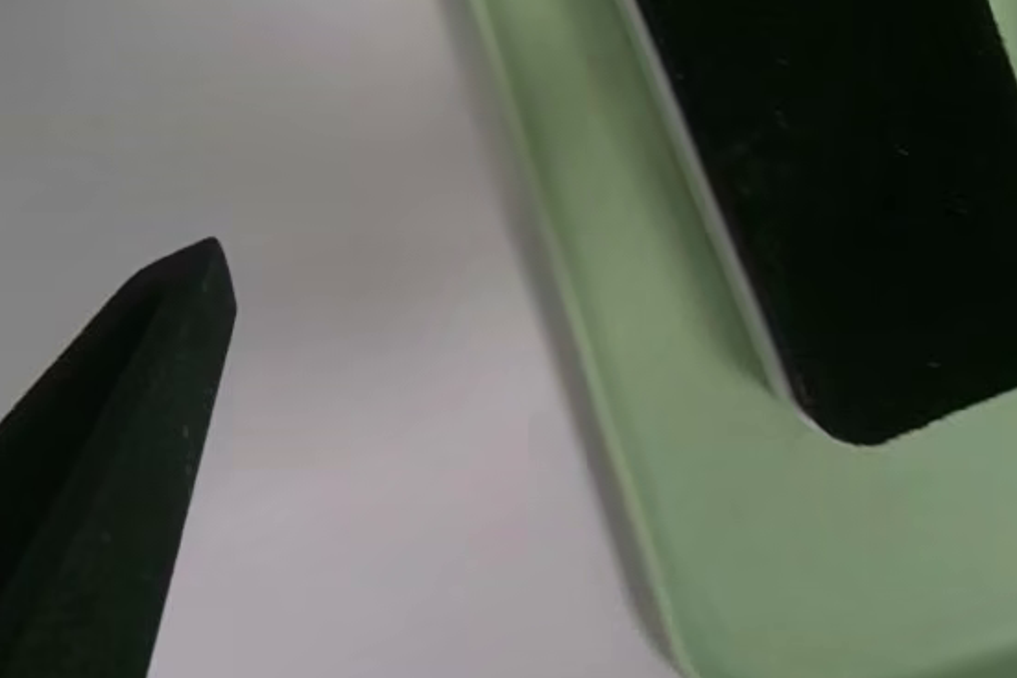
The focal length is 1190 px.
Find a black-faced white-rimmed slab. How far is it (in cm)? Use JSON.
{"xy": [827, 47], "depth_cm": 20.1}
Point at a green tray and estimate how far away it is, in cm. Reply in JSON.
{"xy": [883, 605], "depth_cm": 25.0}
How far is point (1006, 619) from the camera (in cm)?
24.9
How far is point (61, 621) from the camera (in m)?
0.080
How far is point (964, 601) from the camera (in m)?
0.249
